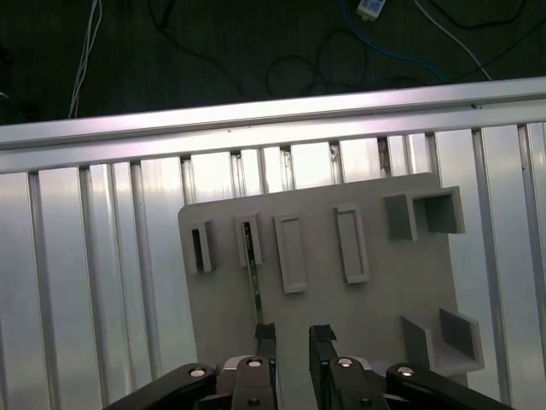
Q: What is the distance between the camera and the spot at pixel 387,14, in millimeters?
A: 1134 millimeters or so.
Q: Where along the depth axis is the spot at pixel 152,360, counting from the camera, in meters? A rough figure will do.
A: Looks like 0.26 meters.
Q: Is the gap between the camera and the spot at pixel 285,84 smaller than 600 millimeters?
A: no
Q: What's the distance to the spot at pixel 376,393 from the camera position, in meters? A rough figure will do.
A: Estimated at 0.09 meters.
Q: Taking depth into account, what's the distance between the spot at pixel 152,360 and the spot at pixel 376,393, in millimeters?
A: 222 millimeters or so.
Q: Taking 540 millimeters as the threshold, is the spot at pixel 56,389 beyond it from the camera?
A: no
